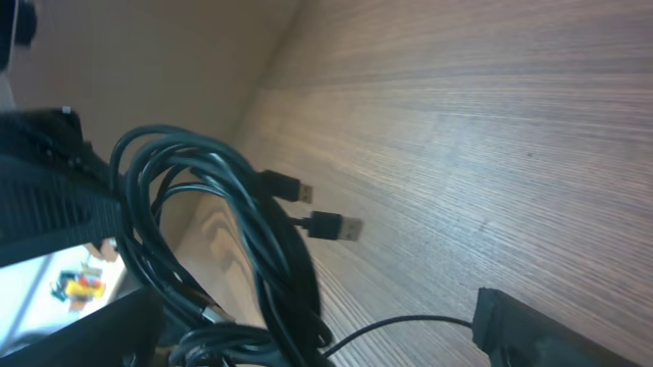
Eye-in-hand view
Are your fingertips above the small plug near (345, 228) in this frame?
no

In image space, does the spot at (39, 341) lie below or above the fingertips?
below

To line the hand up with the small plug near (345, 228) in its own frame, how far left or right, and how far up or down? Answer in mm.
26 millimetres right / 152 millimetres down

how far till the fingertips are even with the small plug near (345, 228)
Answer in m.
0.280 metres

